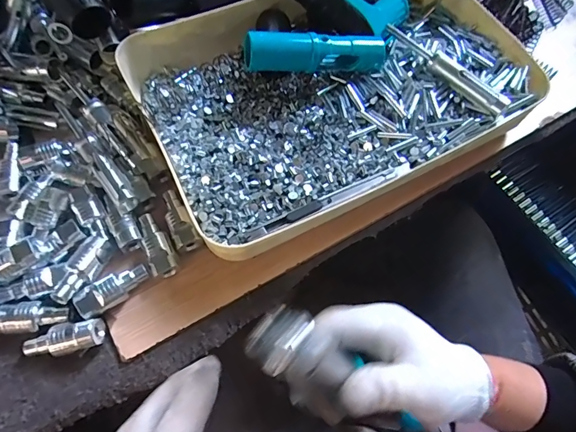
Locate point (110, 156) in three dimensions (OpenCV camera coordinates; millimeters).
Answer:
(-142, -48, 324)

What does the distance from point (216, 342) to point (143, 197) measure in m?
0.127

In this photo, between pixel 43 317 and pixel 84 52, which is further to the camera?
pixel 84 52

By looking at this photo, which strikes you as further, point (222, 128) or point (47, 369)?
point (222, 128)

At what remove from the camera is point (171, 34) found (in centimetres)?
36.4

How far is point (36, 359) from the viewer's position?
0.935 ft

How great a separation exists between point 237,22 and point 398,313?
0.979ft

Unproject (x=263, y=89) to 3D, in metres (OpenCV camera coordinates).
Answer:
(-0.023, -0.118, 0.376)

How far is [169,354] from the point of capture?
29.3 cm

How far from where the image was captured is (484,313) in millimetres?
473

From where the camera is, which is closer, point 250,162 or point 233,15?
point 250,162

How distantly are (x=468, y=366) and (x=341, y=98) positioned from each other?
23.2 centimetres

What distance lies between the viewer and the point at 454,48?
0.388 metres

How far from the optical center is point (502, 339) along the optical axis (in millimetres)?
456

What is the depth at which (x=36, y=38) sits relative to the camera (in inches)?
14.58

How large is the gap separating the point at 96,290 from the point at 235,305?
9.9 cm

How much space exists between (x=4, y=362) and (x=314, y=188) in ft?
0.837

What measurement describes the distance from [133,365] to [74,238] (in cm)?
10.6

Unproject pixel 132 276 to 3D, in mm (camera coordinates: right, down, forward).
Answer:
(-113, 44, 294)

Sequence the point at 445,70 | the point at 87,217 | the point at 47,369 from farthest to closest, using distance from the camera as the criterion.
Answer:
the point at 445,70 > the point at 87,217 > the point at 47,369

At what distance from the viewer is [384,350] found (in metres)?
0.252

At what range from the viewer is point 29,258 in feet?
0.938

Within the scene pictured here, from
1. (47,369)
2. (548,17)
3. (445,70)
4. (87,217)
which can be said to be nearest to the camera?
(47,369)
